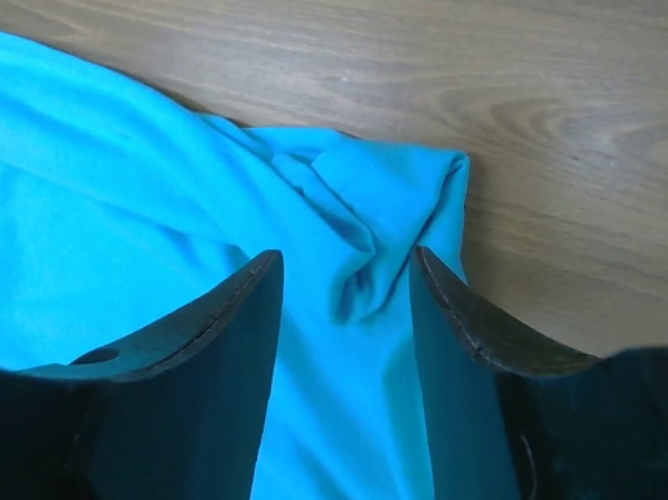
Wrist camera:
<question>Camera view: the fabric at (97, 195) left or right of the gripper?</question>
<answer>Left.</answer>
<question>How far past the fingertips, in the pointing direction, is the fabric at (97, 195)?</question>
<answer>85mm.</answer>
